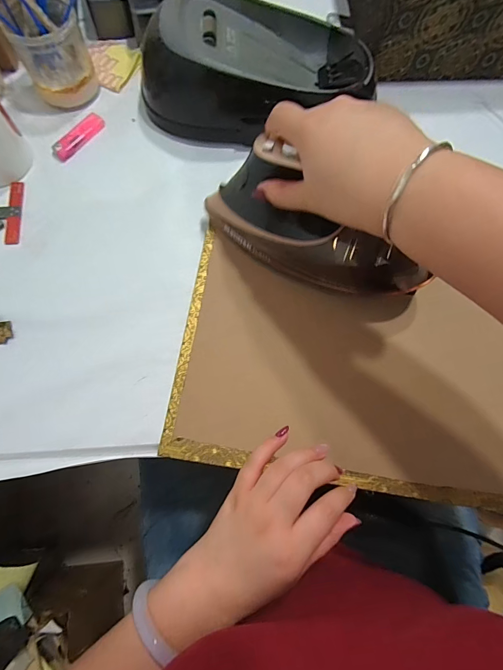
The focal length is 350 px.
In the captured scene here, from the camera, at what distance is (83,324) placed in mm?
402

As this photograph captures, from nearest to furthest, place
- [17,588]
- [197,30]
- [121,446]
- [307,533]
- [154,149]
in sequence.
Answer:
[307,533]
[121,446]
[197,30]
[154,149]
[17,588]

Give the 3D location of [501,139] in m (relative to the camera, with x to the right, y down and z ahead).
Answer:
(0.340, -0.265, 0.489)

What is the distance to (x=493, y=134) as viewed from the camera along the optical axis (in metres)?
0.50

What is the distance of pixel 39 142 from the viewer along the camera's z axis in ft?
1.49

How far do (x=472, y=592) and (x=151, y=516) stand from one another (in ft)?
1.49

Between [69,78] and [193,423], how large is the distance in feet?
1.48

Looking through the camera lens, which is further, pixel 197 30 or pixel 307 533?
pixel 197 30

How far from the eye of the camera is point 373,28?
0.48 metres

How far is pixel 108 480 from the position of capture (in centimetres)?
104.5

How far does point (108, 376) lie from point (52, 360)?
6.5cm

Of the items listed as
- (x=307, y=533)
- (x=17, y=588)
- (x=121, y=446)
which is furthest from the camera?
(x=17, y=588)

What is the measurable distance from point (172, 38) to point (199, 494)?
1.860 ft

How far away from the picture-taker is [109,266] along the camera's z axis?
0.43m

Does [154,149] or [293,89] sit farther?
[154,149]

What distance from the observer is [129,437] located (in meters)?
0.36

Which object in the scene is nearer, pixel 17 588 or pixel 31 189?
pixel 31 189

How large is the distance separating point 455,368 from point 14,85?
65.6 cm

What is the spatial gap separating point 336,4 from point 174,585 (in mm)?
789

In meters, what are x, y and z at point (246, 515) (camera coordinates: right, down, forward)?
(-0.005, 0.147, 0.278)

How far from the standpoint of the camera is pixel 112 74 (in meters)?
0.49

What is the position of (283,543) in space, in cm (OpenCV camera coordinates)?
(2.4, 15.7, 25.7)

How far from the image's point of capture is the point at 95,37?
1.674ft
